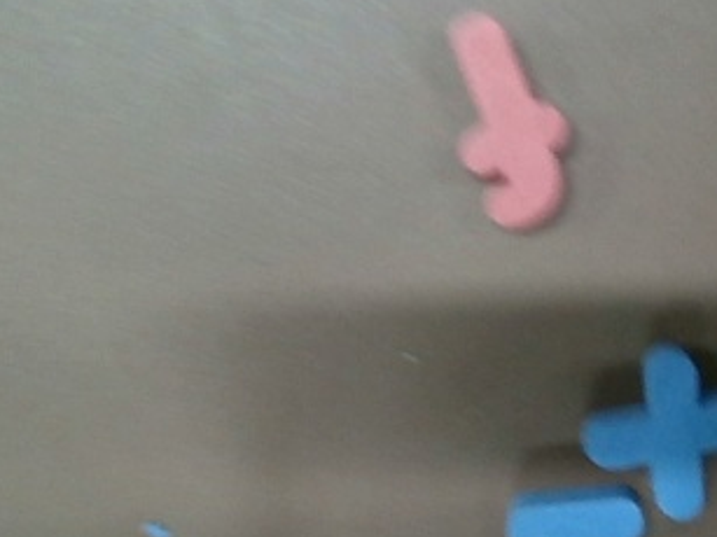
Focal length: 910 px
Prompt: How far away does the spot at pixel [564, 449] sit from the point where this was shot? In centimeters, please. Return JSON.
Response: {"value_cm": 15.9}

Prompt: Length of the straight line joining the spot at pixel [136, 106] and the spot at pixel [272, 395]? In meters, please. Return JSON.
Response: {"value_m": 0.054}

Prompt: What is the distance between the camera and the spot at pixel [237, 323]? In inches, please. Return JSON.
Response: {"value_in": 6.5}

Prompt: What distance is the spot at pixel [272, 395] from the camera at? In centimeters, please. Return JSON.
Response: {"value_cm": 16.6}

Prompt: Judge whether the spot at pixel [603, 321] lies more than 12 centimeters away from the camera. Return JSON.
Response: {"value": true}

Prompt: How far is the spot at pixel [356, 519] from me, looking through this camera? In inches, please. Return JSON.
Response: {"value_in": 6.6}

